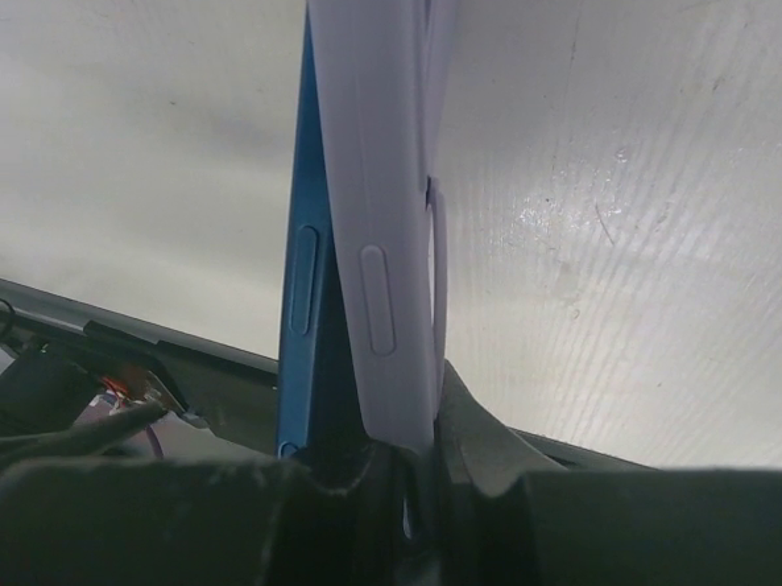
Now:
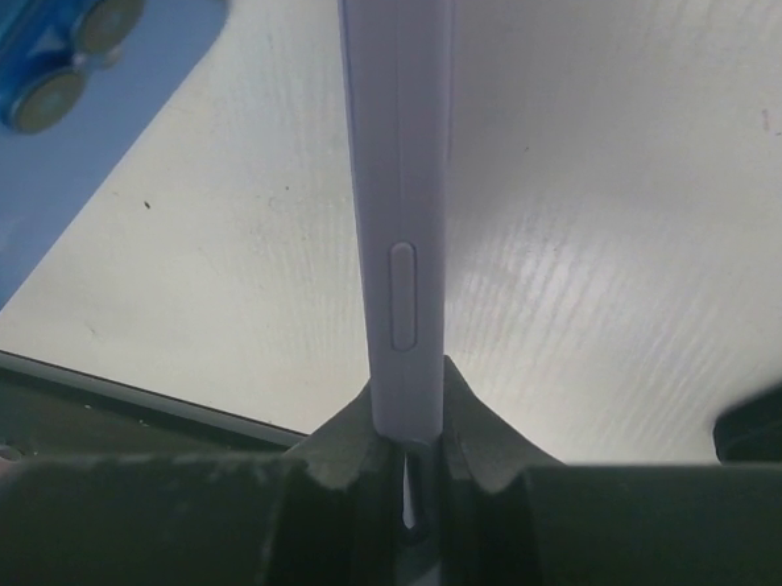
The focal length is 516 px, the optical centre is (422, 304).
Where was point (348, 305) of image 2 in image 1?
[583, 311]
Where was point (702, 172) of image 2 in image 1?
out of view
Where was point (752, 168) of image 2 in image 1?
out of view
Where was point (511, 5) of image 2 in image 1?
out of view
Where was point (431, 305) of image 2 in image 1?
moved
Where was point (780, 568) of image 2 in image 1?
on the gripper
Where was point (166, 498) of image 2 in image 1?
on the gripper
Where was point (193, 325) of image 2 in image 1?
hidden
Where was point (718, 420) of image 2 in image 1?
out of view
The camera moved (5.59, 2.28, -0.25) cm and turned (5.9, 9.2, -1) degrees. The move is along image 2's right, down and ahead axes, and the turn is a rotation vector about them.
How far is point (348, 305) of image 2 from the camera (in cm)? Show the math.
Match in image 1: (583, 311)
Lens distortion: small
Corrected for the turn = (583, 311) rotated by (-5.9, -9.2, 1) degrees = (496, 365)
Disparity in x = 496 - 348 = 148 px
Pixels from centre = 496 - 422 = 74 px
Depth = (focal length * move right - pixels from centre * move ahead) / disparity = (516 * 5.59 - 74 * (-0.25)) / 148 = (2884.44 - (-18.5)) / 148 = 2902.94 / 148 = 19.6 cm
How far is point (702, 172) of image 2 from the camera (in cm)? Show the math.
Match in image 1: out of view, so can't triangulate
Depth by eye ~ 13.0 cm
